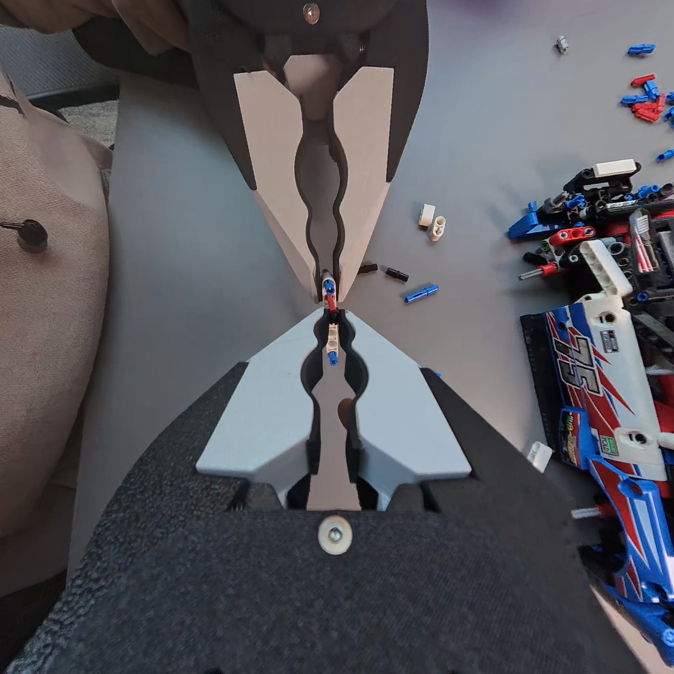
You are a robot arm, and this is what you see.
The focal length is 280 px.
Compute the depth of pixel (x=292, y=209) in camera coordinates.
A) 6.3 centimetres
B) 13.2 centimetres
B) 13.2 centimetres
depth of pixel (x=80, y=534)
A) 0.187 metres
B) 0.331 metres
A) 0.187 metres
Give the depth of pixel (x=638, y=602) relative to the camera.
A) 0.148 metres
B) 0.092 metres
A) 0.148 metres
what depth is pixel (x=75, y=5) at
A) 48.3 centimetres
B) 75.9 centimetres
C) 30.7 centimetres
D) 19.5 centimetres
D) 19.5 centimetres
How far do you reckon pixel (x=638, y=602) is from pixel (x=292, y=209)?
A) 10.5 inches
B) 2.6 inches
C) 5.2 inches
A) 10.5 inches
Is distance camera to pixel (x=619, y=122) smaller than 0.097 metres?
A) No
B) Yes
A) No
